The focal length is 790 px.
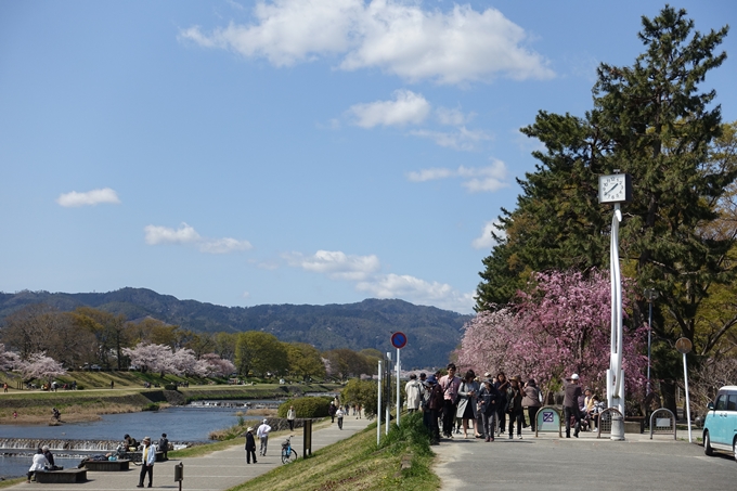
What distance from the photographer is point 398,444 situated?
1681cm

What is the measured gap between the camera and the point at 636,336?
33312 mm

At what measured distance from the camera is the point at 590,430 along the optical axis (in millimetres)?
25328

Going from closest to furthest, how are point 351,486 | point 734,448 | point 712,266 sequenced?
point 351,486
point 734,448
point 712,266

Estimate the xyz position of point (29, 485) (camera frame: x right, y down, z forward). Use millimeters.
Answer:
(-13012, 9202, 30391)

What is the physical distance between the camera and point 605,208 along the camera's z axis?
34.8 m

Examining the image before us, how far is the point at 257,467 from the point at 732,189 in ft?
80.9

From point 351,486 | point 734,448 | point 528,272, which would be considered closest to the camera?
point 351,486

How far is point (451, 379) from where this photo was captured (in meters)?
19.5

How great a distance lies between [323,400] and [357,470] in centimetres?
5169

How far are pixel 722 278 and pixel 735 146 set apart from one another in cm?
802

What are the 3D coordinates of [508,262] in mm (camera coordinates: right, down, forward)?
(10668, 1318, 60125)

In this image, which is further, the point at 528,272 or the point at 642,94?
the point at 528,272

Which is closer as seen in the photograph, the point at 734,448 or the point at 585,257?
the point at 734,448

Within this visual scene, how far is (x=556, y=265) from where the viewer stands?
36.3 meters

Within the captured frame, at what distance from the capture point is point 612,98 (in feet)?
110

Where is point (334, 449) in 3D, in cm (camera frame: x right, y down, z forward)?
(-139, 828, 3216)

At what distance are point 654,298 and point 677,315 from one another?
559 cm

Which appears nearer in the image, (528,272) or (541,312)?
(541,312)

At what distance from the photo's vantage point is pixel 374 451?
61.7ft

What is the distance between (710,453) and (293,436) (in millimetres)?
29581

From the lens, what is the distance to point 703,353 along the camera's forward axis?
36.8 m

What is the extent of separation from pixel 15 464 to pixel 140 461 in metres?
13.3
